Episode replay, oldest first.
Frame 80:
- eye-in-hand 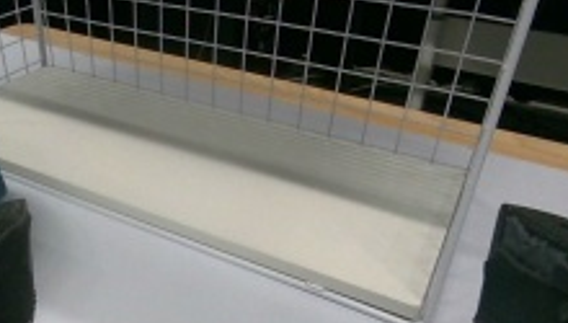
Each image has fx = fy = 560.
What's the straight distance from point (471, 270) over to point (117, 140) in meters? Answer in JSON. {"result_m": 0.260}
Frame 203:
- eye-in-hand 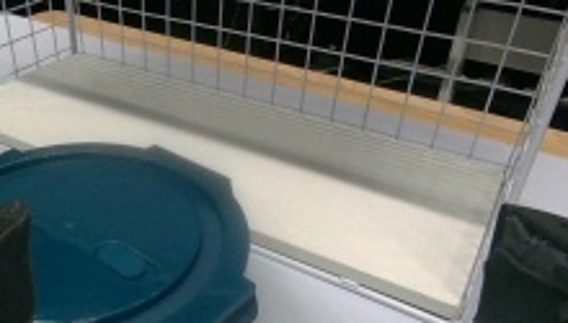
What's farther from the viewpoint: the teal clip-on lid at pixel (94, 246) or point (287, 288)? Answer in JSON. {"result": "point (287, 288)"}
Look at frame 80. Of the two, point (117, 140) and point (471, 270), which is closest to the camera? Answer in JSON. {"result": "point (471, 270)"}
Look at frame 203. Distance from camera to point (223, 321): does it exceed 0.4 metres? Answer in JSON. {"result": false}
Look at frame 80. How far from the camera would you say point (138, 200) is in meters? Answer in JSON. {"result_m": 0.354}
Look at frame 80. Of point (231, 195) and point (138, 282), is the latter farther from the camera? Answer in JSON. {"result": false}
